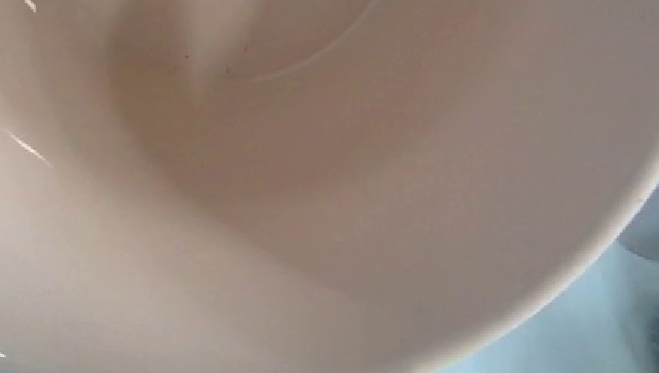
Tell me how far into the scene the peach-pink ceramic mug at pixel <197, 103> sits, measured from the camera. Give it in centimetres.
13.7 cm
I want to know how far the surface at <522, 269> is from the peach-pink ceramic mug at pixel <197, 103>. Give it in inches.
3.0 in
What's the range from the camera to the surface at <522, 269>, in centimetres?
9.6 cm
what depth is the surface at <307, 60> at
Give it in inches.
5.6 in
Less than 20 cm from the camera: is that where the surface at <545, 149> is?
Yes
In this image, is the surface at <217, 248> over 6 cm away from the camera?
Yes
